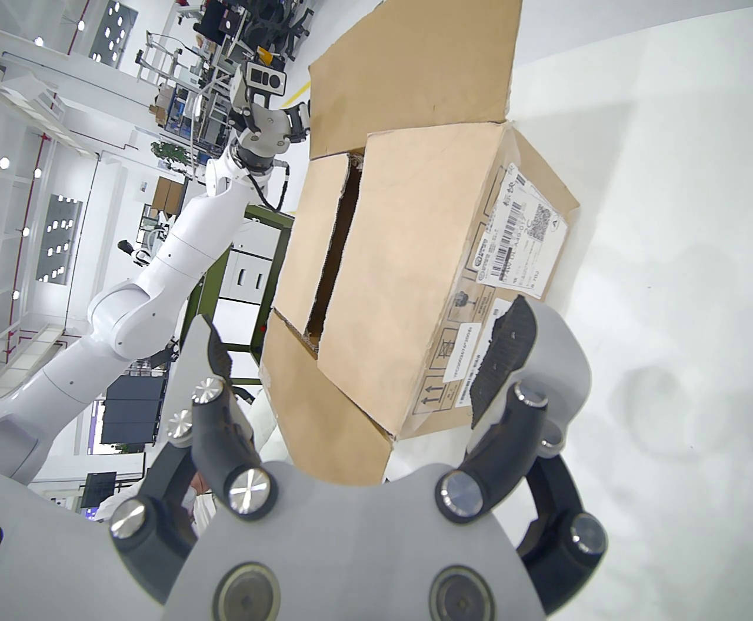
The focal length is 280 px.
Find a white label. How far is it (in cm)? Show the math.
Pixel: (518, 229)
Edge pixels: (501, 287), (540, 193)
Span in the image = √((540 - 501)² + (287 - 193)²) = 102 px
Actual span ≈ 8.0 cm
Distance from the camera = focal length · actual span / span in the image = 280 · 8.0 / 102 = 22.0 cm
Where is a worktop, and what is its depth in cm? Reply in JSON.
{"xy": [647, 177], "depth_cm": 22.3}
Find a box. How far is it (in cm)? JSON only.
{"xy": [406, 236], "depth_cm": 22.1}
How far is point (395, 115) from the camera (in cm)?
24.4
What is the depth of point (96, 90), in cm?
407.9
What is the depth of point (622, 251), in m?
0.234
